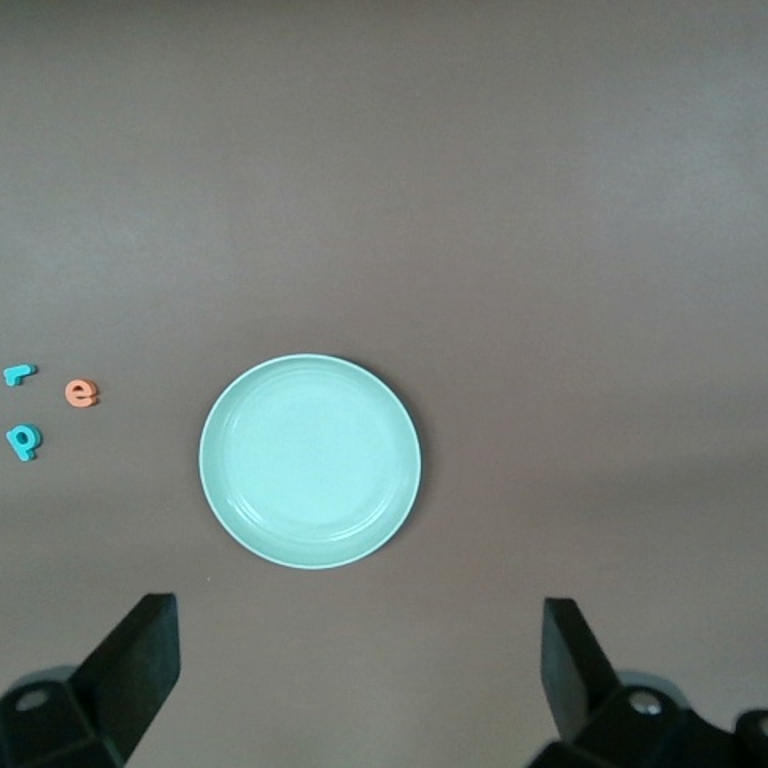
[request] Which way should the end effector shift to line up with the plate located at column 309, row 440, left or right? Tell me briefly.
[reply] In this image, the plate located at column 309, row 440 sits on the gripper's left.
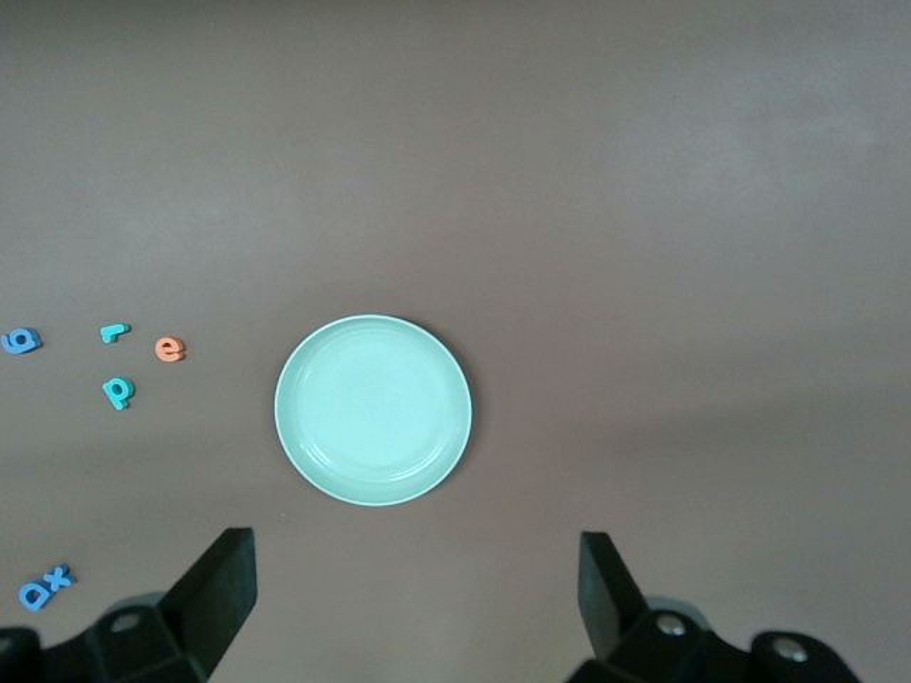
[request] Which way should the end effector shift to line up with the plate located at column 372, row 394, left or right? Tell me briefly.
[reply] In this image, the plate located at column 372, row 394 sits on the gripper's left.
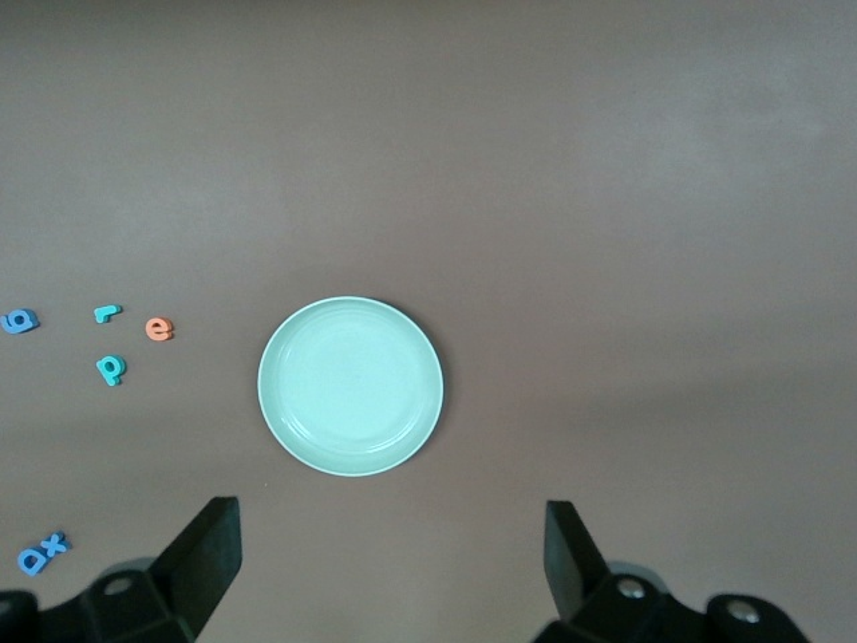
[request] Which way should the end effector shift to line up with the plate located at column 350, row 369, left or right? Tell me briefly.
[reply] In this image, the plate located at column 350, row 369 sits on the gripper's left.
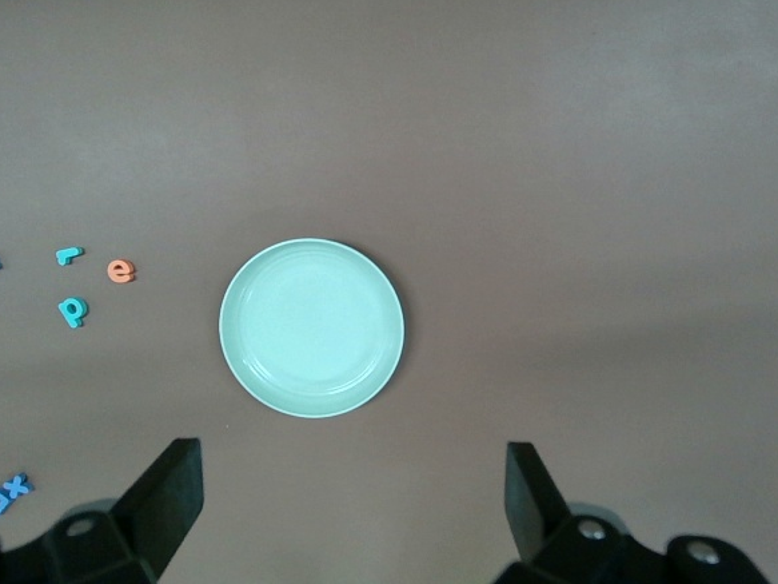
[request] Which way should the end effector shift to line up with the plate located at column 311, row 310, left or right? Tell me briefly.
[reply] In this image, the plate located at column 311, row 310 sits on the gripper's left.
